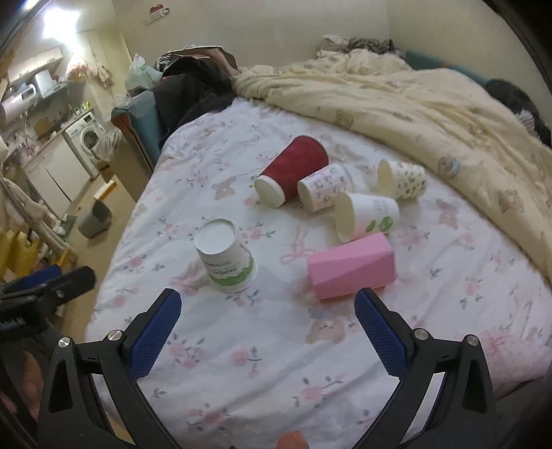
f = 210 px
The photo places the point at x=322, y=140 at a depth of 19 inches.
Comparing how far the point at x=333, y=142 and the point at x=286, y=315 are from the camera, the nearer is the point at x=286, y=315.
When the point at x=302, y=110 and the point at x=252, y=83 are compared by distance to the camera, the closer is the point at x=302, y=110.
The segment joining the point at x=333, y=142 and the point at x=363, y=87 has a length of 15 inches.
Measured from the camera, the point at x=184, y=294 is 11 inches away.
